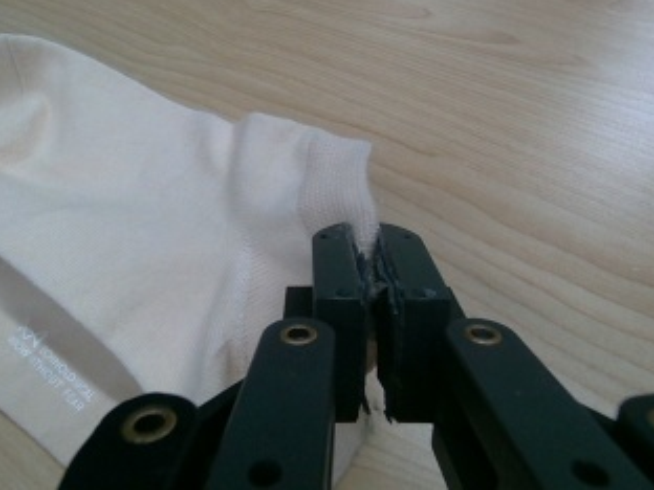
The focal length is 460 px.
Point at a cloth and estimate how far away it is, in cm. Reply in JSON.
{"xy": [97, 252], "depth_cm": 13.9}
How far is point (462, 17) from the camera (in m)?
0.249
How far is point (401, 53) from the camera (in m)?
0.235
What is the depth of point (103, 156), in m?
0.167
